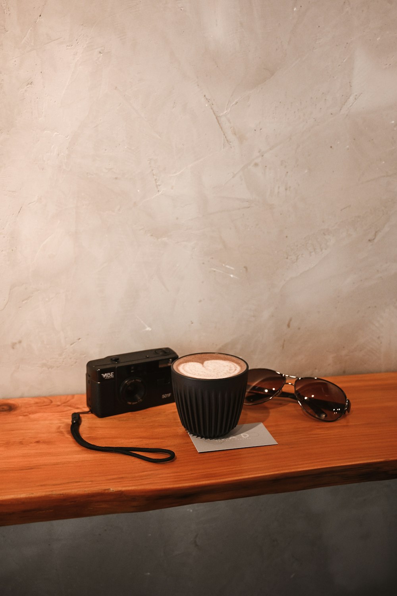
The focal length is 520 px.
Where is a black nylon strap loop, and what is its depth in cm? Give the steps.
Pixel: (119, 449)
Endpoints: (70, 430), (169, 460)
Size in pixels = sqrt((169 - 70)^2 + (460 - 430)^2) = 103 px
Actual size ≈ 11.0 cm
Distance from the camera = focal length * actual size / size in pixels = 520 * 11.0 / 103 = 55.5 cm
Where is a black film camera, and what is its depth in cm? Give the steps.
Pixel: (130, 382)
Endpoints: (87, 395), (176, 357)
Size in pixels = sqrt((176 - 87)^2 + (395 - 357)^2) = 97 px
Actual size ≈ 11.7 cm
Distance from the camera = focal length * actual size / size in pixels = 520 * 11.7 / 97 = 62.7 cm
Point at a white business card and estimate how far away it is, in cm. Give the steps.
Pixel: (236, 438)
Endpoints: (194, 444), (270, 434)
Size in pixels = sqrt((270 - 194)^2 + (444 - 434)^2) = 77 px
Actual size ≈ 8.5 cm
Distance from the camera = focal length * actual size / size in pixels = 520 * 8.5 / 77 = 57.4 cm
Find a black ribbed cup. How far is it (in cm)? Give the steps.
Pixel: (209, 401)
Endpoints: (175, 401), (243, 401)
Size in pixels = 243 - 175 = 68 px
Actual size ≈ 7.4 cm
Distance from the camera = focal length * actual size / size in pixels = 520 * 7.4 / 68 = 56.6 cm
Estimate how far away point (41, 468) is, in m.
0.527
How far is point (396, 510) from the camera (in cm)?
84.2
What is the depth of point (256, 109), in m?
0.682
